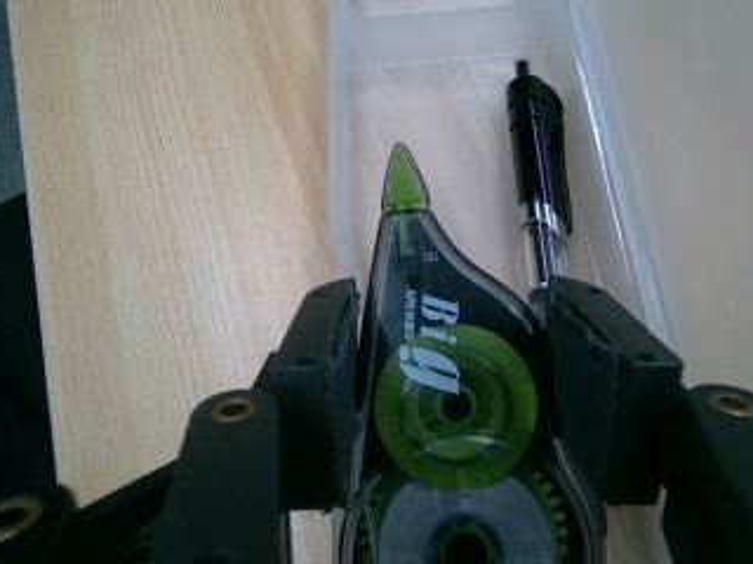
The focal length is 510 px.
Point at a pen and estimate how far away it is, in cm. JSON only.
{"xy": [532, 99], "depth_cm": 14.7}
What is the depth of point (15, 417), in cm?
20.1
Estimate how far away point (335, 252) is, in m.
0.147
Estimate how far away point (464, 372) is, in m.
0.089
